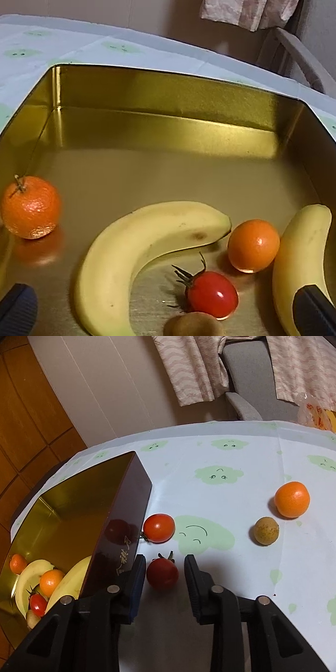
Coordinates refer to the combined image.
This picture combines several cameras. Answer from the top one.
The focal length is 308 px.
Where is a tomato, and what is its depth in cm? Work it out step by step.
Position in the image: (212, 295)
Opposite edges: (186, 297), (229, 280)
Apparent size = sqrt((229 - 186)**2 + (297 - 280)**2) = 46 px
True size ~ 2.7 cm
Distance = focal length * true size / apparent size = 308 * 2.7 / 46 = 18.1 cm
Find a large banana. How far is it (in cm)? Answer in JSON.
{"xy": [117, 272], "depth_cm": 16.2}
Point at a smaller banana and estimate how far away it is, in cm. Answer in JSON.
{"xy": [297, 262], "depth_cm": 18.3}
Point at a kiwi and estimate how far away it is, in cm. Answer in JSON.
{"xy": [200, 335], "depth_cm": 15.2}
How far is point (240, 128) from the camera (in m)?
0.34
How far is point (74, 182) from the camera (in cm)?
23.9
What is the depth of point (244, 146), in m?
0.32
